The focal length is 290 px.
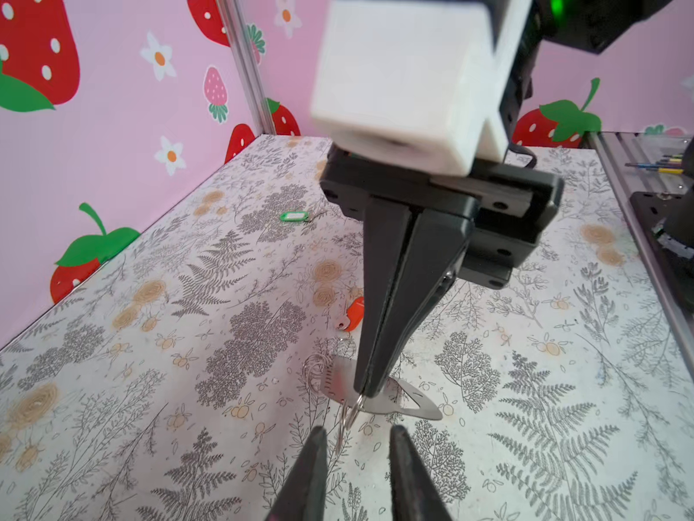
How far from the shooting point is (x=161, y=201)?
0.57m

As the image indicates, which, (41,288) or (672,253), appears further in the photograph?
(41,288)

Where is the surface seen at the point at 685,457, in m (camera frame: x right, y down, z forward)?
(0.258, 0.140, 0.203)

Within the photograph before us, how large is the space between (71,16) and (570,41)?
59.7 centimetres

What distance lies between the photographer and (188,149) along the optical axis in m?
0.61

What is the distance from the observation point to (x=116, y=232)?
50.3 cm

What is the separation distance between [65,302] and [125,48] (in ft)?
1.23

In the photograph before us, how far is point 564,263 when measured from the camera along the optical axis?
345mm

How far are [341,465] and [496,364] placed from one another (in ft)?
0.54

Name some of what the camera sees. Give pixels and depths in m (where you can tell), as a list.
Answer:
- green key (291, 217): 0.475 m
- red-orange key (355, 314)

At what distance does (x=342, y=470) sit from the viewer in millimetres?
229

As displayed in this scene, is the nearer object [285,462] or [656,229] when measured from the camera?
[285,462]

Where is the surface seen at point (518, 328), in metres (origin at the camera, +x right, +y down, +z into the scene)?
(0.180, 0.068, 0.294)

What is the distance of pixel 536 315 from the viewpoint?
301 millimetres

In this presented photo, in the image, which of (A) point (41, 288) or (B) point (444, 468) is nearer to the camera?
(B) point (444, 468)

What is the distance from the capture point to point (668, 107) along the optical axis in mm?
496

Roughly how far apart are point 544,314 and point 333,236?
0.28 metres

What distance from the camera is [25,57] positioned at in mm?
391
